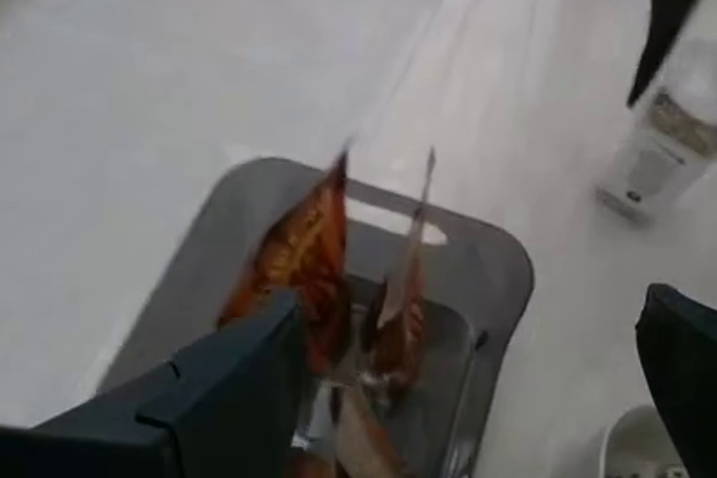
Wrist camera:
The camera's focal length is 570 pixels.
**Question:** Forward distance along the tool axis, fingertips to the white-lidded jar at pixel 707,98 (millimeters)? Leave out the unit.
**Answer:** 177

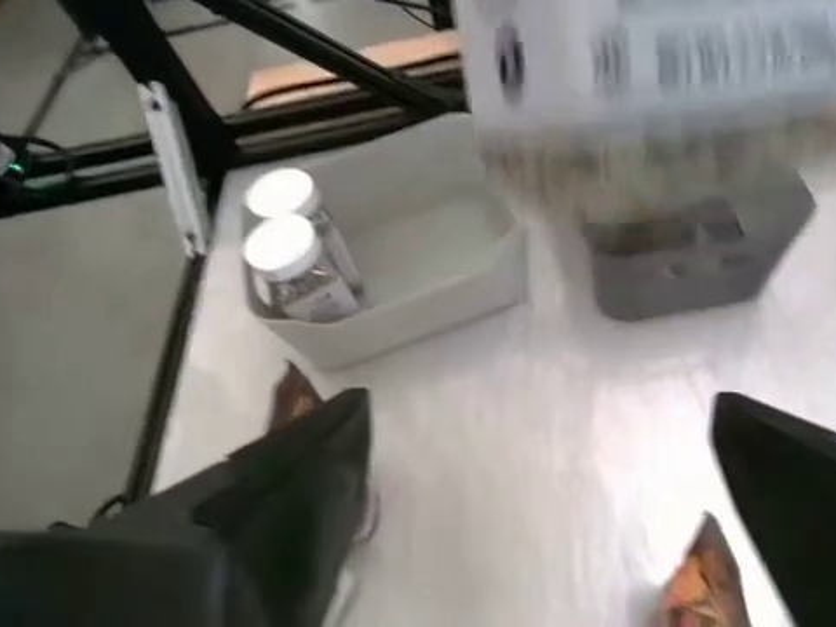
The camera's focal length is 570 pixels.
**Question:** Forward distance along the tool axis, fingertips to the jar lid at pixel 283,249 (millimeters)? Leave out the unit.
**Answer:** 238

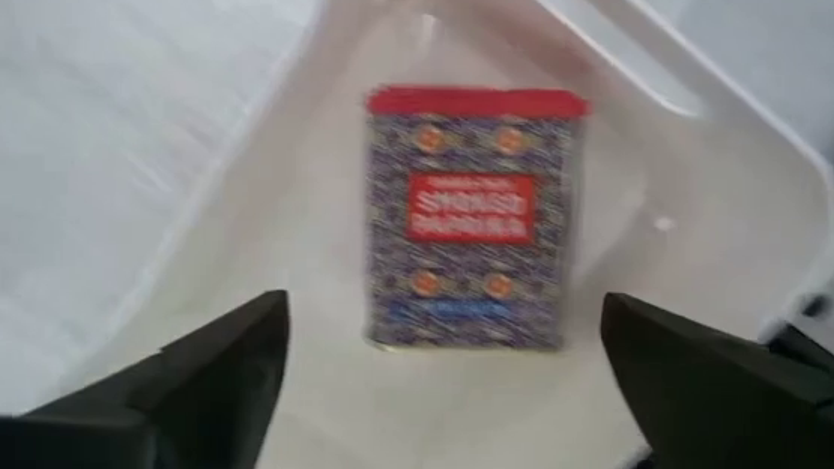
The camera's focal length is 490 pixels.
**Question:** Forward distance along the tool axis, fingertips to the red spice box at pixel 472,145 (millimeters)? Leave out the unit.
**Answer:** 43

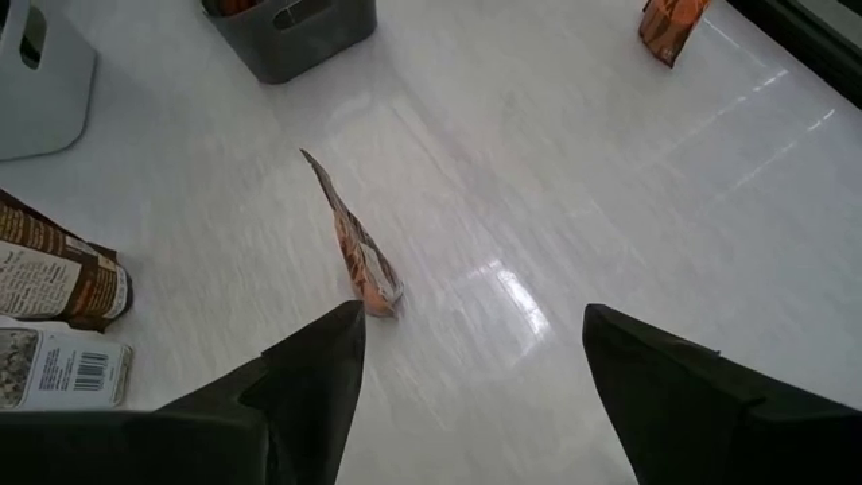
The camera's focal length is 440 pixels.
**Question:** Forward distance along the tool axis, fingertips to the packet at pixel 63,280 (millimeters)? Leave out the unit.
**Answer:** 156

